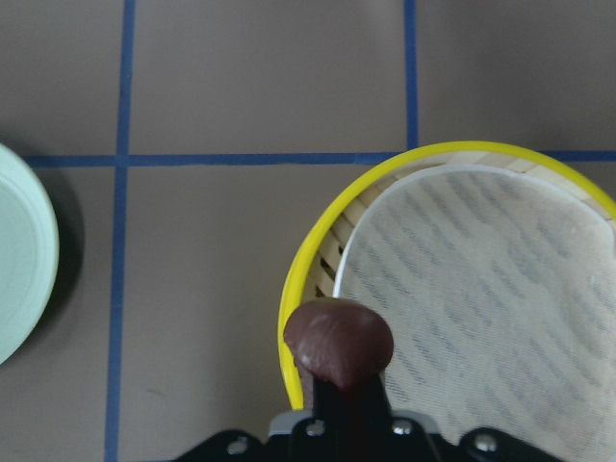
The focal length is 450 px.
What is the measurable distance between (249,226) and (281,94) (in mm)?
117

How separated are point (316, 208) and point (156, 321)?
157 mm

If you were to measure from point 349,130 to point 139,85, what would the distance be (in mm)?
183

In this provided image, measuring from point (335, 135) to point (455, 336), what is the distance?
19.3 cm

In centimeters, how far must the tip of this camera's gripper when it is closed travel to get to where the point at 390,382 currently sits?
11.9

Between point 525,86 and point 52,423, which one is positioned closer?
point 52,423

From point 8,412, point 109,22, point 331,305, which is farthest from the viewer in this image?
point 109,22

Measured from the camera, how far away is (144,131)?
1.221ft

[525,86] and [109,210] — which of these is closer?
[109,210]

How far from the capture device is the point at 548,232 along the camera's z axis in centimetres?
28.5

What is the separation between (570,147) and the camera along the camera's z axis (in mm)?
389

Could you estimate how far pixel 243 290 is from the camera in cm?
35.9

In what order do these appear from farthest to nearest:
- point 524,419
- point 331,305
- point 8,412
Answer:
point 8,412, point 524,419, point 331,305

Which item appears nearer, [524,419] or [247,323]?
[524,419]

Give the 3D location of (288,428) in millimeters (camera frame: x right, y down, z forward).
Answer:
(-7, 54, 121)

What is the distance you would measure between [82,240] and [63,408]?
130 mm

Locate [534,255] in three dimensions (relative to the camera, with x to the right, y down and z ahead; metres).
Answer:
(0.142, 0.016, 0.284)

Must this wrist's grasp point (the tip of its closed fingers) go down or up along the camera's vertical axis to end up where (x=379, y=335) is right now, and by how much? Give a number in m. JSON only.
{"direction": "up", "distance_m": 0.024}

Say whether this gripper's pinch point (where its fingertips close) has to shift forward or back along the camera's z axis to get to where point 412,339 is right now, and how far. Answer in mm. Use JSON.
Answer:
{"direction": "forward", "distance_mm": 114}

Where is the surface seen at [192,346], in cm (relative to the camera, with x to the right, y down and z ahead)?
(-9.4, 9.2, 35.1)

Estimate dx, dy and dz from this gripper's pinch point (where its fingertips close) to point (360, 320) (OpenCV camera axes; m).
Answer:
(0.004, -0.029, -0.014)

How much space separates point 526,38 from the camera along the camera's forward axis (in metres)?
0.402

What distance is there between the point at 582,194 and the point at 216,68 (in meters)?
0.295

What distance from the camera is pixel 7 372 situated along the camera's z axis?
1.115 ft

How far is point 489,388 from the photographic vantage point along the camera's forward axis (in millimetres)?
272

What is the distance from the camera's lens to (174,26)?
0.386m

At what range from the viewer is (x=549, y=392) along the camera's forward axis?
27.3 cm
